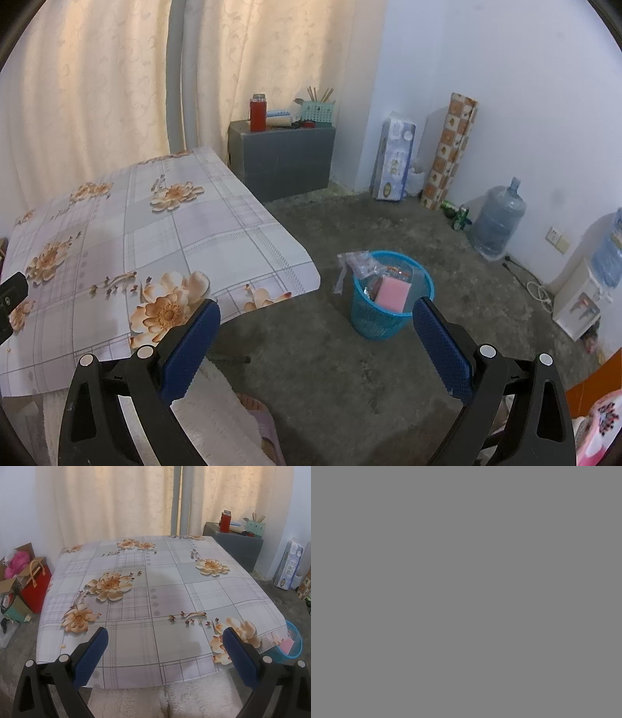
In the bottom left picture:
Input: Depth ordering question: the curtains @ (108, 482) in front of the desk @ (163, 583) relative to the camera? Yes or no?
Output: no
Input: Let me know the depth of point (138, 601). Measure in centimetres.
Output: 32.4 cm
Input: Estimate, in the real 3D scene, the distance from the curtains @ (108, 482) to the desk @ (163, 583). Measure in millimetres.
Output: 1026 mm
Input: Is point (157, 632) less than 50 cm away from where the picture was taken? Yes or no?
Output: yes
